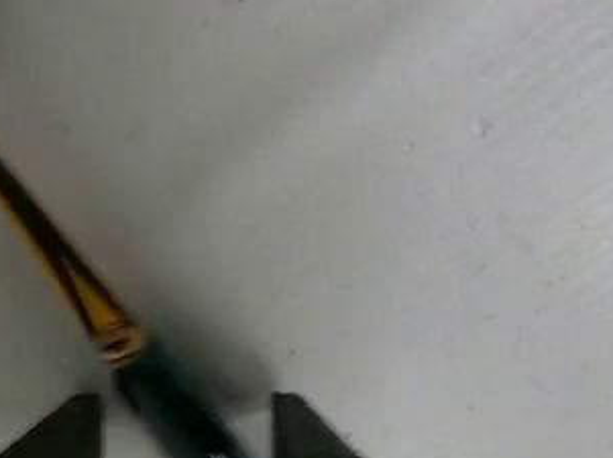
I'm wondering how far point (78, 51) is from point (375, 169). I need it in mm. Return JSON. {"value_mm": 47}
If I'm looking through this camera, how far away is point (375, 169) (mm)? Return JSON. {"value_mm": 124}
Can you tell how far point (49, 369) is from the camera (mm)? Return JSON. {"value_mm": 133}
